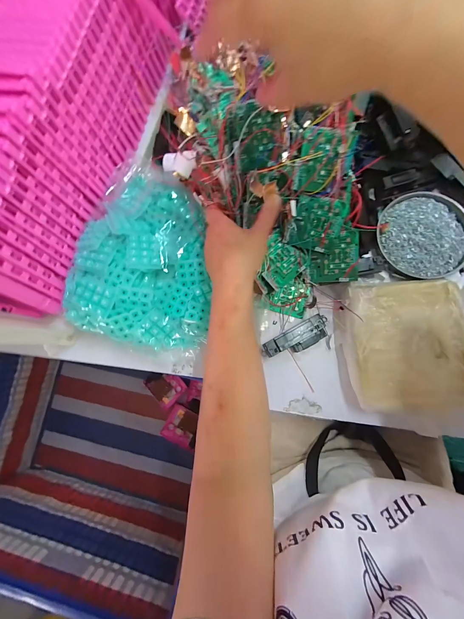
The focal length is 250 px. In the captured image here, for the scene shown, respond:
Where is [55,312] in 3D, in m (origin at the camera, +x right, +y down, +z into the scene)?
(-0.274, 0.004, 0.396)

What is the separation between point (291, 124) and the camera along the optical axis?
0.33 meters

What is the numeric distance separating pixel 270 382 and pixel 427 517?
0.735 ft

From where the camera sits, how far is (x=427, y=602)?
176 mm

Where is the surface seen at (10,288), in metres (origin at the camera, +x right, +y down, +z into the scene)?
(-0.280, -0.026, 0.323)

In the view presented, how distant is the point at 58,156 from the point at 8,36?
0.19 metres

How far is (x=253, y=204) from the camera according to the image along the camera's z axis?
347 millimetres

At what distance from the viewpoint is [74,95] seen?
32.9 centimetres

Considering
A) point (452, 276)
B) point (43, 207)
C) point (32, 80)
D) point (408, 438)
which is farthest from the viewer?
point (408, 438)

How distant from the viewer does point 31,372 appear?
102.0cm

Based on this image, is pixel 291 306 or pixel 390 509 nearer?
pixel 390 509

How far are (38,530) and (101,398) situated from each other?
1.399 feet

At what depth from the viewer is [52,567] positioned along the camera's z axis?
694mm

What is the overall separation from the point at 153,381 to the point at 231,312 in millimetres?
898

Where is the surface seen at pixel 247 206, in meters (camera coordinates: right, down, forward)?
(0.021, -0.140, 0.347)

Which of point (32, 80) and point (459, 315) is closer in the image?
point (32, 80)

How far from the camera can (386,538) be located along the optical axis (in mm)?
227

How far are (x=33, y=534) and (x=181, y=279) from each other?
98.5cm

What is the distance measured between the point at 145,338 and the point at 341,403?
0.31m

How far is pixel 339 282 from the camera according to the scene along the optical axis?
37.6cm

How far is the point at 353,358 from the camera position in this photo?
36.2cm

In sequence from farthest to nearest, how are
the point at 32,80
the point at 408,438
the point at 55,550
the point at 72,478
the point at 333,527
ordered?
the point at 72,478, the point at 55,550, the point at 408,438, the point at 32,80, the point at 333,527

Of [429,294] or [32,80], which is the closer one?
[32,80]
